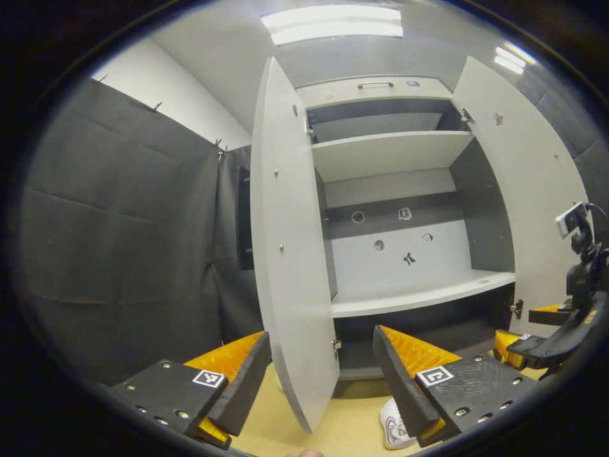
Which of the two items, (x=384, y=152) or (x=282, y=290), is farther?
(x=384, y=152)

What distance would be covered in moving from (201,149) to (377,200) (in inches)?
53.73

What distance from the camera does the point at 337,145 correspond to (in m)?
0.546

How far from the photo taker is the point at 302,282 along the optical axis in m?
0.294

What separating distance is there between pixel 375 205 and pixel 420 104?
50.3 cm

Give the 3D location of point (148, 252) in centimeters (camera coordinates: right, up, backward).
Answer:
(-82.3, -13.9, -82.4)

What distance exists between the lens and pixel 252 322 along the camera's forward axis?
88.4 centimetres

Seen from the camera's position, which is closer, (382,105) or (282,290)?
(282,290)

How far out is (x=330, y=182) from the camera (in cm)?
76.1

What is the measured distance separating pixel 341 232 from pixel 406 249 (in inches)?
9.54

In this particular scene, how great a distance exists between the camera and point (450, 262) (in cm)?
56.2

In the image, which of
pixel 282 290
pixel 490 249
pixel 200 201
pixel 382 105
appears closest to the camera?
pixel 282 290

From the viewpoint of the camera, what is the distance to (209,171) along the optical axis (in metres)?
1.185

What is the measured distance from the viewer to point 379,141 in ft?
1.719

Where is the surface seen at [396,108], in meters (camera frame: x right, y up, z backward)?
(0.334, 0.520, -0.582)

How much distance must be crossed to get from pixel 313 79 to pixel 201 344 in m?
1.600

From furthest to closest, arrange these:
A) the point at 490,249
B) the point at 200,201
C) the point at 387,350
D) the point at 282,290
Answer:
the point at 200,201 > the point at 490,249 > the point at 282,290 > the point at 387,350

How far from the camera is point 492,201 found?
0.392 metres

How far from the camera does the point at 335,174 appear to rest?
2.366 ft

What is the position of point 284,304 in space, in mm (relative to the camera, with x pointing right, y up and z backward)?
(-24, -98, -216)

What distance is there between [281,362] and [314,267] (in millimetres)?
212

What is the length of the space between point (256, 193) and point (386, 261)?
1.857 feet

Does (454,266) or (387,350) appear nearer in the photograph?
(387,350)
